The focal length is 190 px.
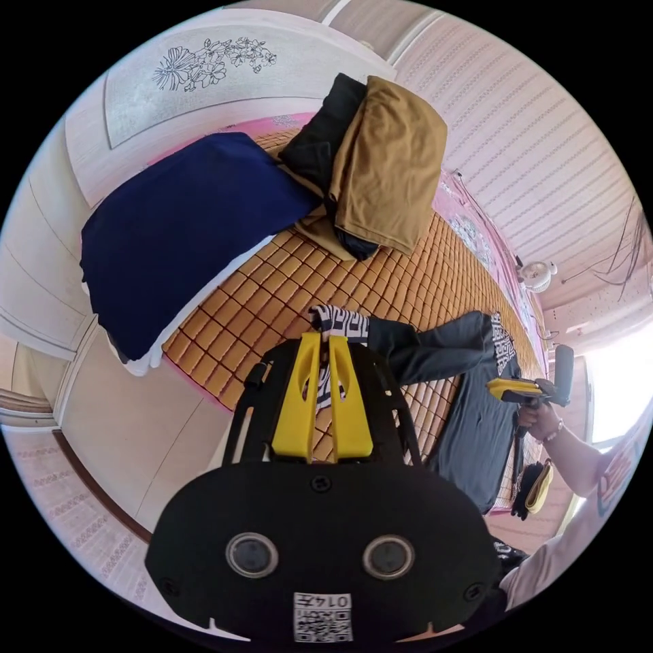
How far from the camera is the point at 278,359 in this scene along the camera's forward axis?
9.5 centimetres

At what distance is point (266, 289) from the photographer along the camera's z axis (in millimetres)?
258

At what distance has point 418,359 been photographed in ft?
0.996

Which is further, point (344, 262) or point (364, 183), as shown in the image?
point (344, 262)

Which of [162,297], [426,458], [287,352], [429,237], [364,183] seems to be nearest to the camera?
[287,352]

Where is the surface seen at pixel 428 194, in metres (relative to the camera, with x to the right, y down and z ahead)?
(0.178, -0.246, 0.260)

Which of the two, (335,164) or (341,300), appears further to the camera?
(341,300)

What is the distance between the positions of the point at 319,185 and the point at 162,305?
237 mm

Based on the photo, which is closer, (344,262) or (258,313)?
(258,313)

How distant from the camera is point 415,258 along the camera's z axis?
0.397 metres

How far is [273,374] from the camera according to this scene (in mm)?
87

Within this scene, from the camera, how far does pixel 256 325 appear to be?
9.48 inches

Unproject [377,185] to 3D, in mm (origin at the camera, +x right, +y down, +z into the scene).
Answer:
(68, -205, 214)

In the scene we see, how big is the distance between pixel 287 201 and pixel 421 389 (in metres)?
0.353

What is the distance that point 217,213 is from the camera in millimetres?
173

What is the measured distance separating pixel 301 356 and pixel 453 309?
17.68 inches

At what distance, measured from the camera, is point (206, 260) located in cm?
17.7

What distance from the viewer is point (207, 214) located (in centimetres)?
16.9

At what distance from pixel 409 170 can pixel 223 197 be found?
0.277m

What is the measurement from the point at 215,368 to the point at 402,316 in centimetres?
30.4

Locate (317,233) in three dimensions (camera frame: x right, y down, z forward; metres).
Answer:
(-0.016, -0.160, 0.284)

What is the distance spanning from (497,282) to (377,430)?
0.923m

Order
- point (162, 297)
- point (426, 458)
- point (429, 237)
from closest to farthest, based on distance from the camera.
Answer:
point (162, 297) < point (426, 458) < point (429, 237)
